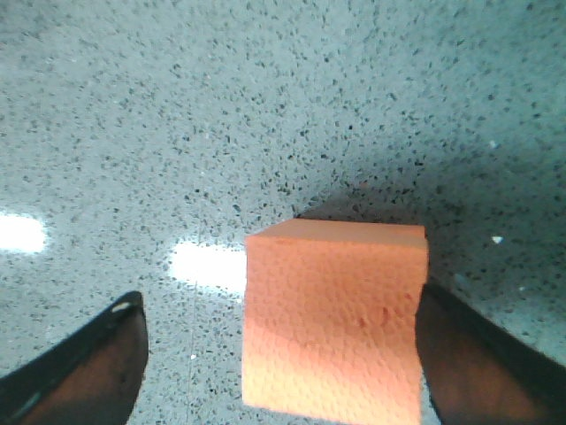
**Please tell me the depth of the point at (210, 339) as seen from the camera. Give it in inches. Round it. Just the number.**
9

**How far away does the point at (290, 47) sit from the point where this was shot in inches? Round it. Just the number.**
8

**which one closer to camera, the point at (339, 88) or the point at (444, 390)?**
point at (444, 390)

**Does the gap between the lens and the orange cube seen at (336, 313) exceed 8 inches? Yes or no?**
no

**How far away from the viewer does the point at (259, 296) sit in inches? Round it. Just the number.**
6

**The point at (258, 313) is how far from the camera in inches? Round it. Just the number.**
6

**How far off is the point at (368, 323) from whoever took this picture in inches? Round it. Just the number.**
5

